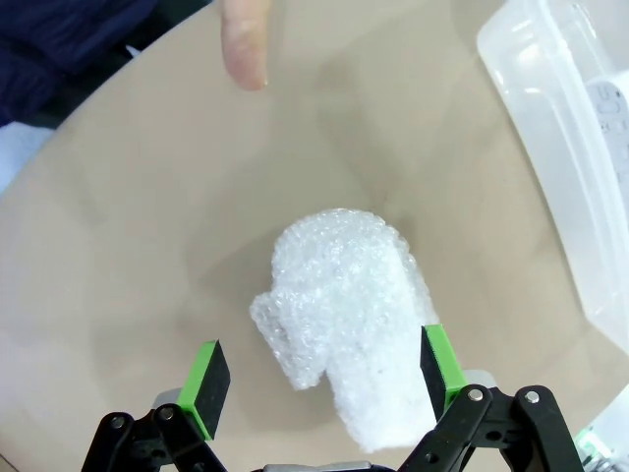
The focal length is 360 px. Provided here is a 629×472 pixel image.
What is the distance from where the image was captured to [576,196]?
0.197m

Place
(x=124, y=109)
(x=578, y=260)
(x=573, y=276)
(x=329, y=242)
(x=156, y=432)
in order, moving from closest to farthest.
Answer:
(x=156, y=432) → (x=329, y=242) → (x=124, y=109) → (x=578, y=260) → (x=573, y=276)

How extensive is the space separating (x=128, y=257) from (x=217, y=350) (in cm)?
13.2

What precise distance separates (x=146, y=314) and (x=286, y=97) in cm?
17.8

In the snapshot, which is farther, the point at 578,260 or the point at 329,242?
the point at 578,260

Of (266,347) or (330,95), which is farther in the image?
(266,347)

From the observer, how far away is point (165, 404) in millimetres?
98

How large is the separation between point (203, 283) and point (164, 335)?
5.3cm

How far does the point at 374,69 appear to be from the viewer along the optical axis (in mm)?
216

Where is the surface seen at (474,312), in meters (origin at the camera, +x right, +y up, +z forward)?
(0.123, -0.056, 0.262)

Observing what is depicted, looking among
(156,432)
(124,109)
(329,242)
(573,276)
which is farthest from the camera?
(573,276)

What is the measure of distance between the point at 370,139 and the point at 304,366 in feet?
0.479

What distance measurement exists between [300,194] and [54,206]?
0.181 m

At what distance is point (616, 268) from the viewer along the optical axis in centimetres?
18.0

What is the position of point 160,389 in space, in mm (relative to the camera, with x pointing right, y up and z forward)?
(-125, -117, 247)

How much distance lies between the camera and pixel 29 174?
20.1cm

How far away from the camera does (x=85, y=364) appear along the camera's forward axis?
0.236 metres

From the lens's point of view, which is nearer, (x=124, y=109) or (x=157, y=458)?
(x=157, y=458)

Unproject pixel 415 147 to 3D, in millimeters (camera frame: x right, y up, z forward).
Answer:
(65, 64, 230)

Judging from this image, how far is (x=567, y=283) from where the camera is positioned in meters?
0.270

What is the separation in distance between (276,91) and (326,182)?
67 millimetres

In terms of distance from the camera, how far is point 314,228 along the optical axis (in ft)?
0.584

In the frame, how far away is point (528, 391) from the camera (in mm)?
87
